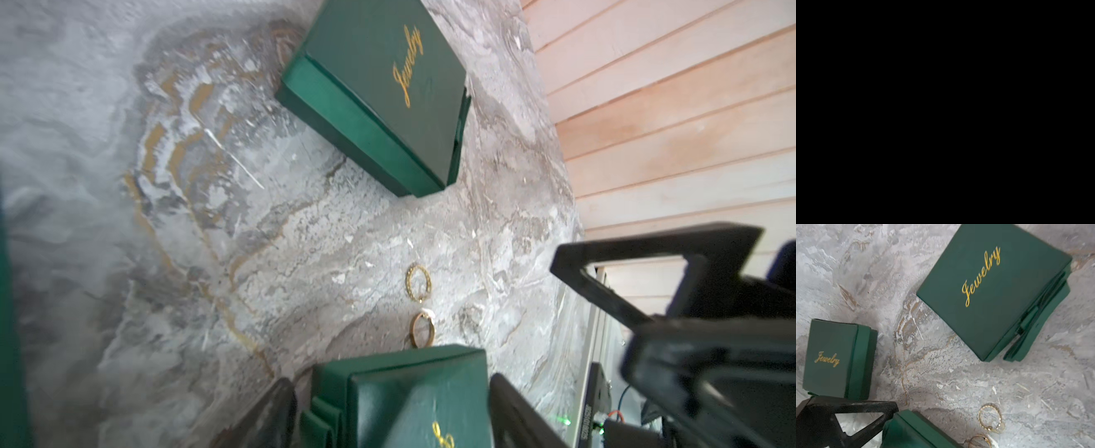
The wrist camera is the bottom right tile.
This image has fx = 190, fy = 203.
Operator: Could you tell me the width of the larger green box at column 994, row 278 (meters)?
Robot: 0.099 meters
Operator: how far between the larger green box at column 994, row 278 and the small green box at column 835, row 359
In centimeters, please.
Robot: 18.8 centimeters
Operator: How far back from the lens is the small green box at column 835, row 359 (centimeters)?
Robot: 21.7 centimeters
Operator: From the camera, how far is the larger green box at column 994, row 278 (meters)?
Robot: 0.143 meters
